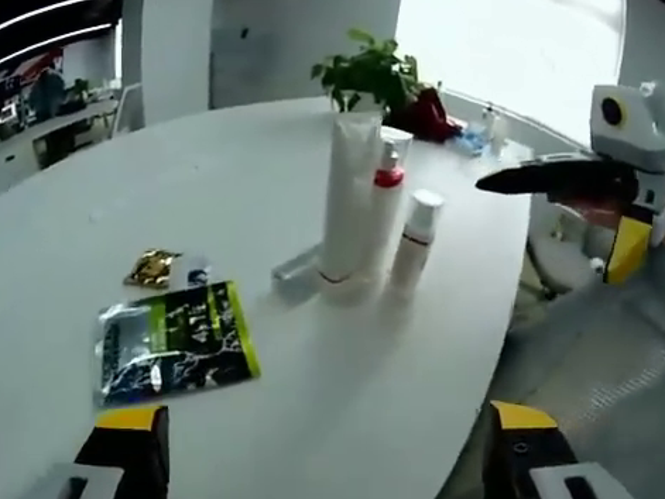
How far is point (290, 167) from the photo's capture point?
1.954 feet

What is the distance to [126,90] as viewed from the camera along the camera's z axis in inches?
47.51

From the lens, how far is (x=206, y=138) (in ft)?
2.46

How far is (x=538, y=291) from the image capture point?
1301 mm

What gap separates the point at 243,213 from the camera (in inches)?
17.07

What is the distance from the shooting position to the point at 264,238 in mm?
385

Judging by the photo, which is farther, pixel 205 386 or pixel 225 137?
pixel 225 137

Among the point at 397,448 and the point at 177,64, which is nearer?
the point at 397,448

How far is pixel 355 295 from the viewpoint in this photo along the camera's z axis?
320 millimetres

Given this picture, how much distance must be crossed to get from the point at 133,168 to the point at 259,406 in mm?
630

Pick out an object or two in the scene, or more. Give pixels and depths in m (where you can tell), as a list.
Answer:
- green-and-black sachet [172,343]: 0.238 m
- grey mesh chair [633,358]
- red-collared pump bottle [386,207]: 0.281 m
- white table [52,217]
- small gold packet [151,265]: 0.318 m
- potted plant [372,76]: 0.839 m

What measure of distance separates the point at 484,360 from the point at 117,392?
351 mm

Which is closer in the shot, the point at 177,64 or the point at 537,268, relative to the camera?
the point at 537,268

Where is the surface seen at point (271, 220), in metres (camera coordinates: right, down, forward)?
(-0.087, -0.042, 0.423)

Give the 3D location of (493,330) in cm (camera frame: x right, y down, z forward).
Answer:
(18.3, 8.8, 29.5)

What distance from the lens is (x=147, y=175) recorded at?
21.07 inches

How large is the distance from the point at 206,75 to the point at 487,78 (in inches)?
100.71

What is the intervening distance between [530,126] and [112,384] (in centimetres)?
249.9
